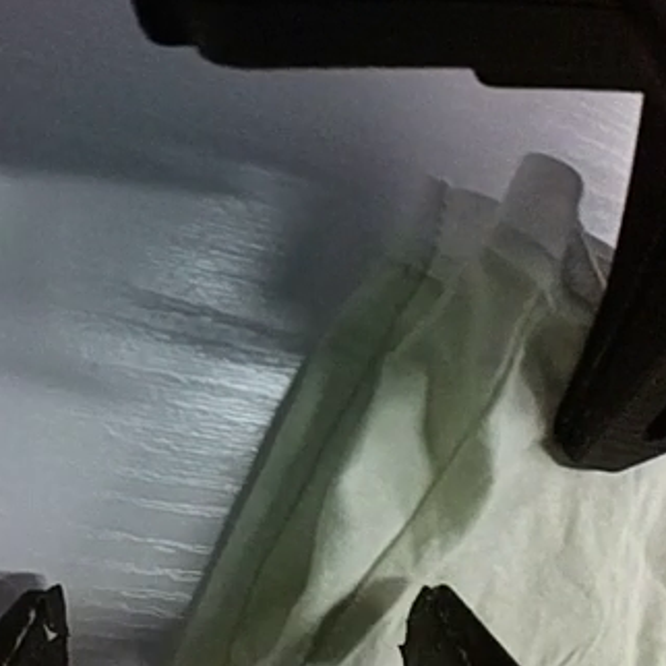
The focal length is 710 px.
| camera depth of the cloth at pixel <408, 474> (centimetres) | 11.3 |
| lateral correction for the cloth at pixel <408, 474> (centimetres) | 2.9 right |
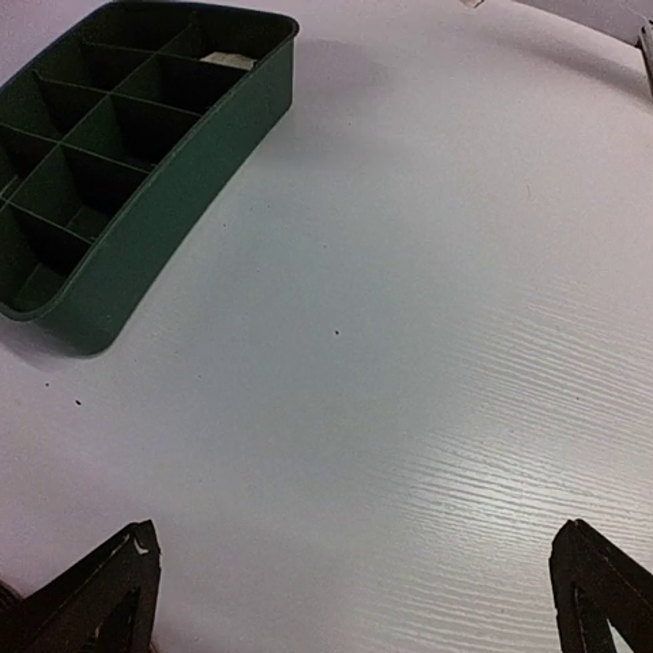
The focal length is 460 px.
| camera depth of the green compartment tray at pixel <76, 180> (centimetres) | 30.4 |
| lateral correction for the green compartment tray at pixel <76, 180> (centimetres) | 21.6 left |
